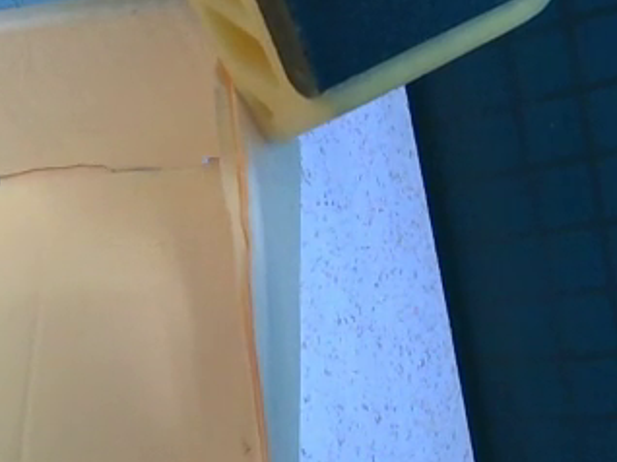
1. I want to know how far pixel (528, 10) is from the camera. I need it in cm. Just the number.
8.9
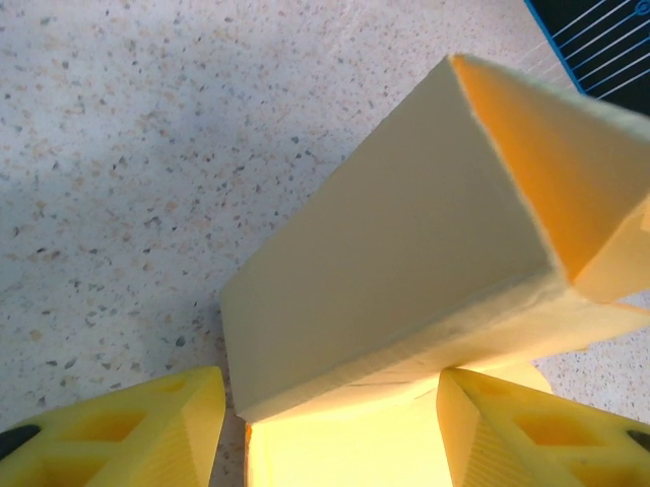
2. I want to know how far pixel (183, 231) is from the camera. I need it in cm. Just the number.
14.7
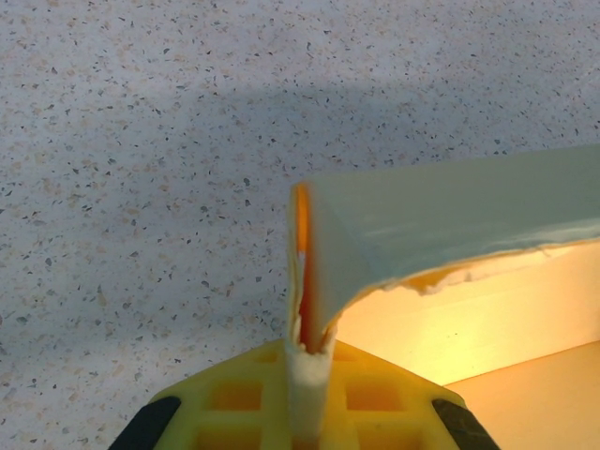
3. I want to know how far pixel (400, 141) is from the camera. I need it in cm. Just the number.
22.5
